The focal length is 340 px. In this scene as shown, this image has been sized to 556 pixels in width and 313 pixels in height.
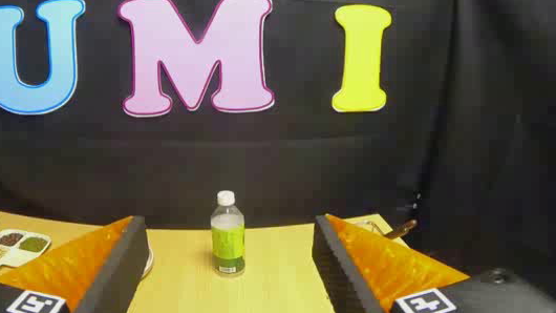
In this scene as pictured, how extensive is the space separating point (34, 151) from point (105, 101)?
26.7 centimetres

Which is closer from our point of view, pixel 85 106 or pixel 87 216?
pixel 85 106

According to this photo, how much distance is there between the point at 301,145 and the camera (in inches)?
32.97

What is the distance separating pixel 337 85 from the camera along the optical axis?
80.5cm

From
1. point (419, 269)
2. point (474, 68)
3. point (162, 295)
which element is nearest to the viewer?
point (419, 269)

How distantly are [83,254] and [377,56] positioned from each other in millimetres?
830

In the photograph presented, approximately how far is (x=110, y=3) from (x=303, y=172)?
657 mm

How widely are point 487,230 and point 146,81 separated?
3.307 feet

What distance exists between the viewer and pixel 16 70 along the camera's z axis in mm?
636

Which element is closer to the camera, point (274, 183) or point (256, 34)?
point (256, 34)

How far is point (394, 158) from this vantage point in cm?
92.0

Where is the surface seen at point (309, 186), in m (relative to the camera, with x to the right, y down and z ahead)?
(0.083, 0.090, 0.884)

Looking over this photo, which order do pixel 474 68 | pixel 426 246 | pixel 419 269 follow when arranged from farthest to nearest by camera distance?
pixel 426 246
pixel 474 68
pixel 419 269

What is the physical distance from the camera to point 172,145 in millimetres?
773

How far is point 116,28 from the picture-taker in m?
0.653

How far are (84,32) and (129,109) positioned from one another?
9.25 inches

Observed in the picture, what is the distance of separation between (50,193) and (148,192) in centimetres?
28.0

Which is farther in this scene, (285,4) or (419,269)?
(285,4)

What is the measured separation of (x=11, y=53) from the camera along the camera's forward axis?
2.020 feet

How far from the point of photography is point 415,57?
2.715ft

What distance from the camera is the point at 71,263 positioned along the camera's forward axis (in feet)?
0.326

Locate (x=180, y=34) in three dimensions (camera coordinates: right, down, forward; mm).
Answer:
(-211, -301, 682)

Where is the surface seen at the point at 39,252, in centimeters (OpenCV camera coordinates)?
(-49.7, 27.5, 59.6)
